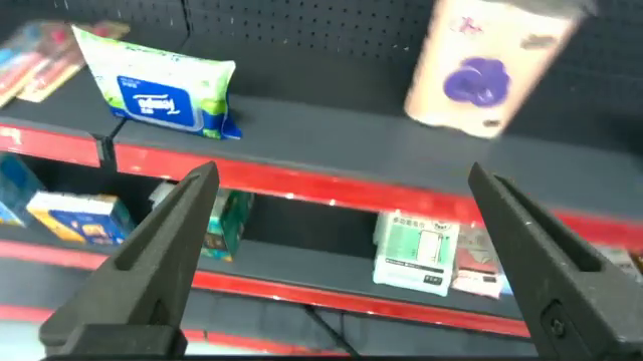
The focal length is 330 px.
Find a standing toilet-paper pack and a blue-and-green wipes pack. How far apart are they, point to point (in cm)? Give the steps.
Standing toilet-paper pack: at (482, 69), depth: about 44.0 cm
Blue-and-green wipes pack: at (156, 85), depth: about 40.5 cm
Offset across the image: about 42.4 cm
Depth offset = 44.0 - 40.5 = 3.5 cm
Distance = sqrt(offset across the image^2 + depth offset^2) = sqrt(42.4^2 + 3.5^2) = 42.5 cm
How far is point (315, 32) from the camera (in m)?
0.605
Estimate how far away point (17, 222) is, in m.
0.801
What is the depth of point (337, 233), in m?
0.856
